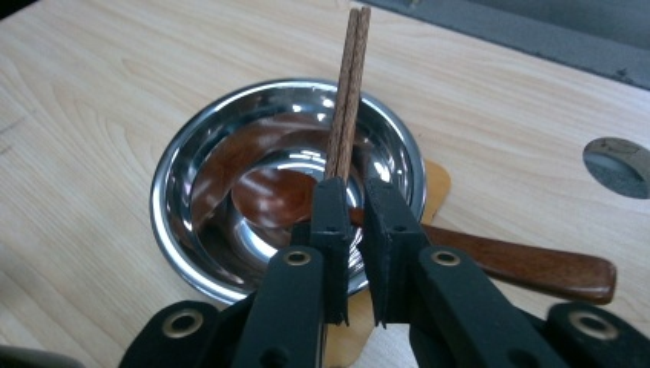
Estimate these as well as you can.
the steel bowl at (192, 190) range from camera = 0.178 m
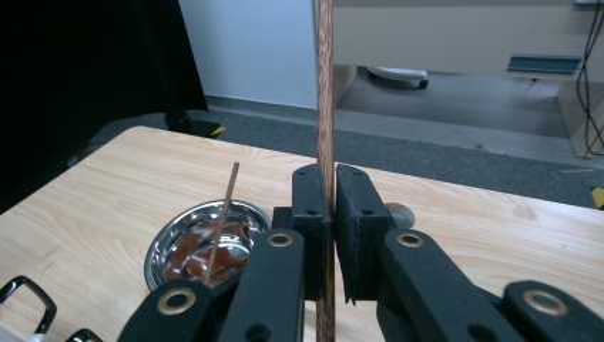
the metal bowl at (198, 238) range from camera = 0.362 m
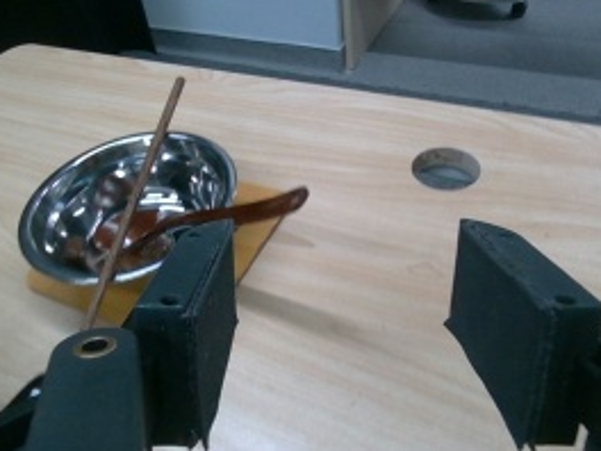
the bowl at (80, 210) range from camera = 0.333 m
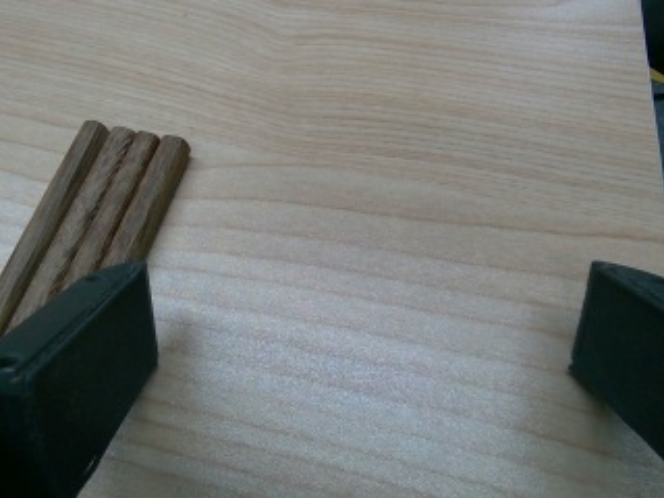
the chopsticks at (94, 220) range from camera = 0.103 m
